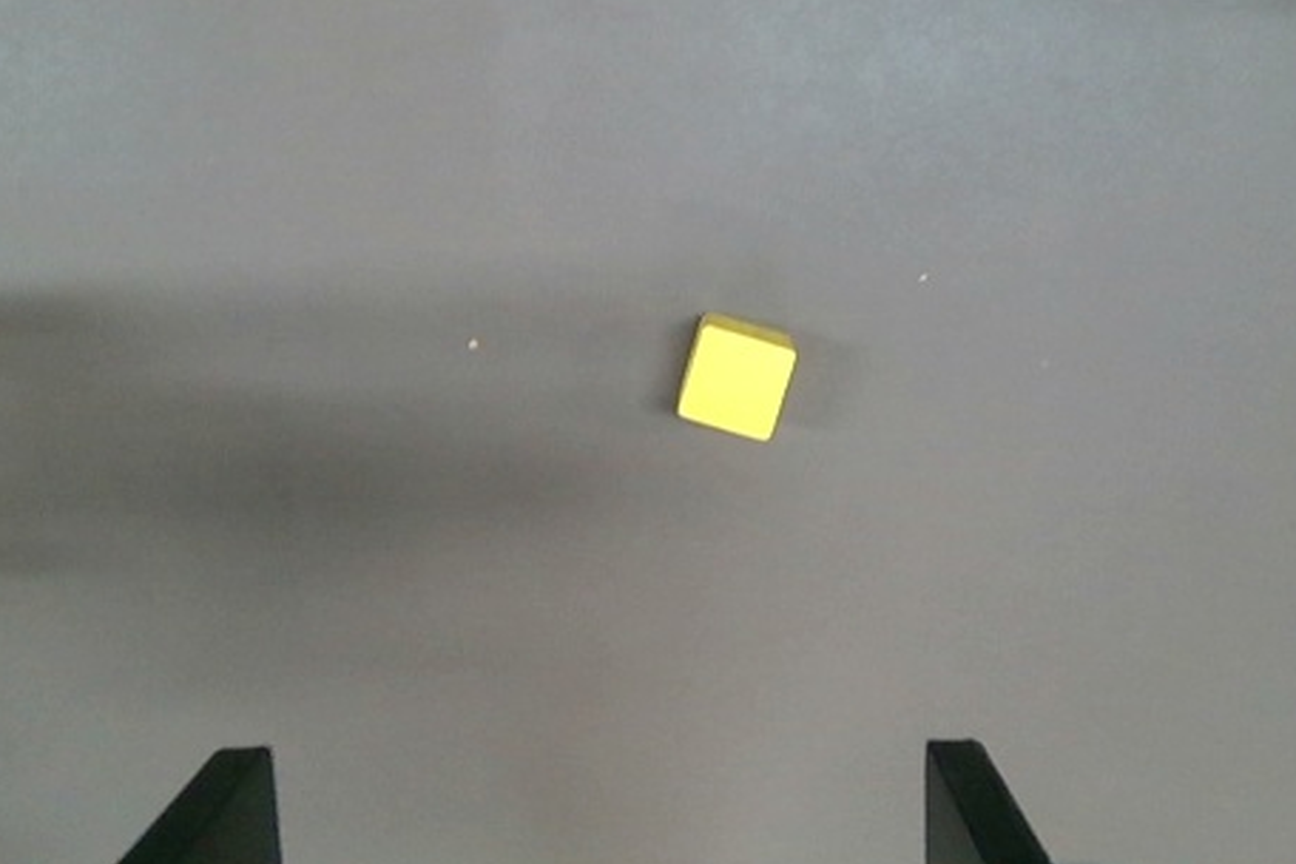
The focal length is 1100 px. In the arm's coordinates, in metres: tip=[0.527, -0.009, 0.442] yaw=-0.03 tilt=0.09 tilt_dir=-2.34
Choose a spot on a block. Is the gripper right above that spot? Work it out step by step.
Block: pixel (737, 376)
Spot straight below the gripper: (695, 325)
Offset right in the image ≈ 0.023 m
Offset up in the image ≈ -0.018 m
Image right, in the arm's axes = (cos(yaw), sin(yaw)) = (cos(-0.03), sin(-0.03)) = (1.000, -0.030)
Image up, in the arm's axes = (-sin(yaw), cos(yaw)) = (0.030, 1.000)
Move = offset right · image right + offset up · image up = 0.023 · (1.000, -0.030) + (-0.018) · (0.030, 1.000) = (0.022, -0.019) m
Target = tip + move = (0.527, -0.009) + (0.022, -0.019) = (0.549, -0.028) m
Length of the move = √(0.022² + (-0.019)²) = 0.029 m
Lined up (within 0.02 m)? 0.029 ≥ 0.02, so no
